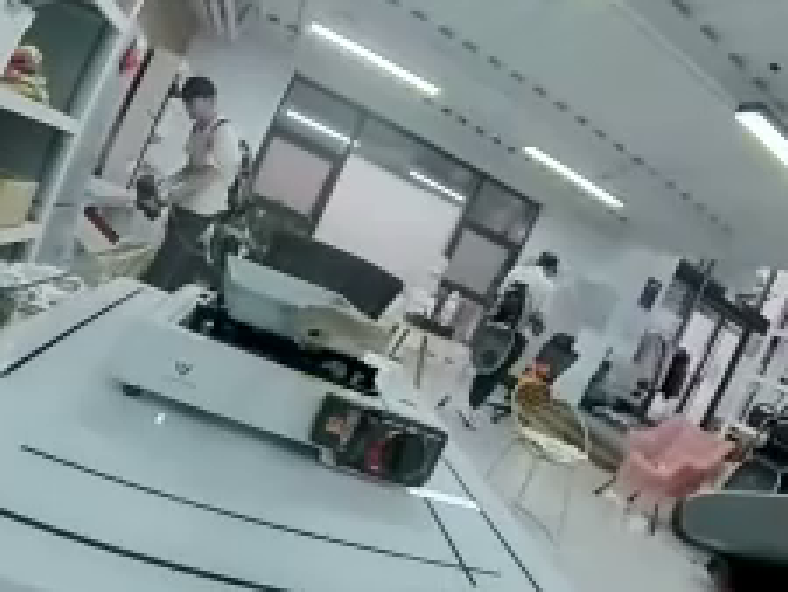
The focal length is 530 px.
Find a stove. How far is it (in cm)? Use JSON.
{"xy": [187, 355], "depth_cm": 45.6}
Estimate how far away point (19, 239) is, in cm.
152.0
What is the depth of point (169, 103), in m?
3.679
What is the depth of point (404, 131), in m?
4.887
